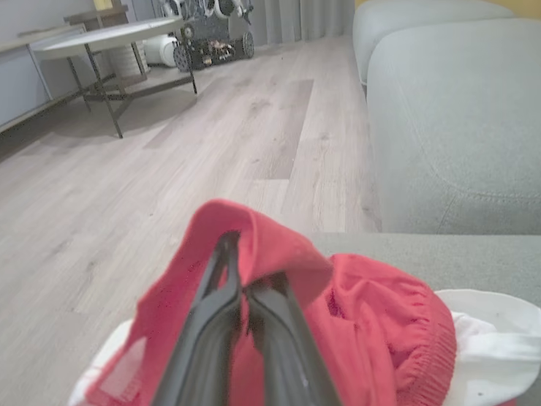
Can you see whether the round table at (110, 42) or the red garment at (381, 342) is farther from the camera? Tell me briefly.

the round table

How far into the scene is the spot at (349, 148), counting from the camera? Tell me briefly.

1.4 m.

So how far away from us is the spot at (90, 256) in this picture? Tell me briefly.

Estimated at 1.0 m.

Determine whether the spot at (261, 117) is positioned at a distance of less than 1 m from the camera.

Nope

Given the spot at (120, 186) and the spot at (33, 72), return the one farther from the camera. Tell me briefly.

My answer is the spot at (33, 72).

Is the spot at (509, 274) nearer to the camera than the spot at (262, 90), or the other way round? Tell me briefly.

The spot at (509, 274) is closer to the camera.

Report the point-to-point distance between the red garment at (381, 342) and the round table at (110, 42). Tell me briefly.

Roughly 1.8 m in a straight line.

